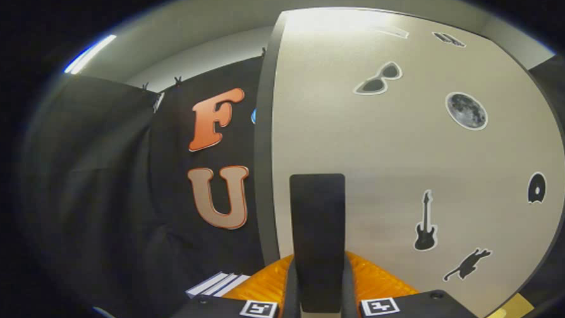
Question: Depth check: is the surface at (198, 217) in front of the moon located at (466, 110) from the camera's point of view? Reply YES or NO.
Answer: NO.

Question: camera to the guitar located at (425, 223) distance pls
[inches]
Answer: Roughly 5 in.

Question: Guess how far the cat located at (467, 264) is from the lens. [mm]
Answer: 107 mm.

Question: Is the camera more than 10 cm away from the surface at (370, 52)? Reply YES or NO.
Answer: YES.

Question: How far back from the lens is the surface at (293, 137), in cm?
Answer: Estimated at 17 cm.

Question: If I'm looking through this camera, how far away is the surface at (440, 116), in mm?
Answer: Approximately 133 mm.

